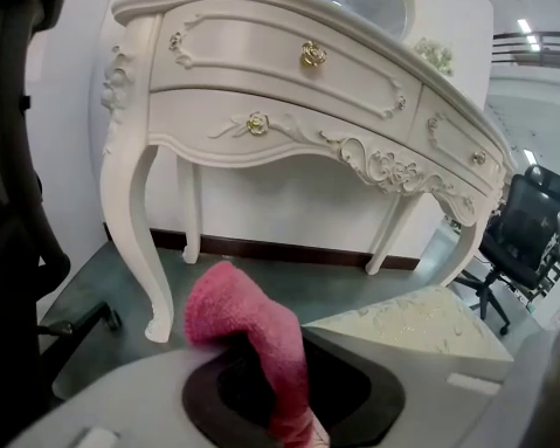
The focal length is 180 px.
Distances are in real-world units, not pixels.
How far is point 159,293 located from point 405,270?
133.9cm

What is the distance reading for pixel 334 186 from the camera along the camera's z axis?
751 mm

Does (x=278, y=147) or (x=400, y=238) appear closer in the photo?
(x=278, y=147)

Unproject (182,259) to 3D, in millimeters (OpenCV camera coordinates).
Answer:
(-457, 158, 763)

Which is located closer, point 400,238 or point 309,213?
point 309,213

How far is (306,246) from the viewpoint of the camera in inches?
34.97

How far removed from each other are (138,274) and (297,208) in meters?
0.632

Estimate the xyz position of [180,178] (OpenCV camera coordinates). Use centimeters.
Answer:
(-33.9, -16.0, 56.1)

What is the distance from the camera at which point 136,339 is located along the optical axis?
1.334 feet

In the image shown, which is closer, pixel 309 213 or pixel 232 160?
pixel 232 160

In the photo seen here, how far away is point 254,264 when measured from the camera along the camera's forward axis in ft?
2.760

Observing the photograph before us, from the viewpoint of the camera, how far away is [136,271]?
302 mm

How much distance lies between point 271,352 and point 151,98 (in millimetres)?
307

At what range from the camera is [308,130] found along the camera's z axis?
0.228 metres

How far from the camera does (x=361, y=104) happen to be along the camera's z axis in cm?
22.1

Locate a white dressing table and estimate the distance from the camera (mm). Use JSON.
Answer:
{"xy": [288, 87], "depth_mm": 195}

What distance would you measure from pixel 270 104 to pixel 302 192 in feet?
1.834

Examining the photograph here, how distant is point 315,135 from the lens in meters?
0.233
